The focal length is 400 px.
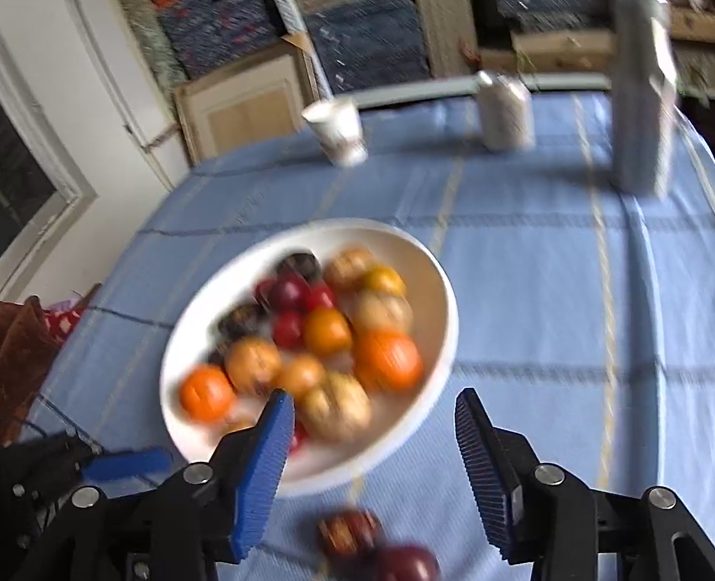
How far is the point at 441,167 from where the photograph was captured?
46.5 centimetres

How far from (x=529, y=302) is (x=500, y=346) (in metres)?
0.05

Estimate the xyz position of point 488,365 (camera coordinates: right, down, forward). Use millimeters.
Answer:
(94, 54, 272)

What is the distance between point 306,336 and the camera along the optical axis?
29.6 cm

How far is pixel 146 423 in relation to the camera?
1.124 ft

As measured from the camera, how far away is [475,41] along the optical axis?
107.8 centimetres

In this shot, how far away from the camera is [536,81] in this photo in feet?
3.45

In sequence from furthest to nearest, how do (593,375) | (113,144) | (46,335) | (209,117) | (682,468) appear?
(209,117), (113,144), (46,335), (593,375), (682,468)

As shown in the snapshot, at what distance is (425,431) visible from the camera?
256 millimetres

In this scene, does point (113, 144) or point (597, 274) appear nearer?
point (597, 274)

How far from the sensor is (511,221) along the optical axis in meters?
0.36

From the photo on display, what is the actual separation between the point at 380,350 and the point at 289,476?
0.10 m

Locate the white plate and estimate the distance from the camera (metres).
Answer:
(442, 310), 0.279 metres

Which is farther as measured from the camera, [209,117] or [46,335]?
[209,117]

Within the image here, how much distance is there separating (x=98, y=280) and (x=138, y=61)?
0.90 meters

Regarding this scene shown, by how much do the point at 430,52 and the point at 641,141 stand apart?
108.9cm

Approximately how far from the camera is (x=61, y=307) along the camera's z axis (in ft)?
2.50

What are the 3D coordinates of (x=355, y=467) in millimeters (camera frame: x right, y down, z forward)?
(-2, 103, 217)
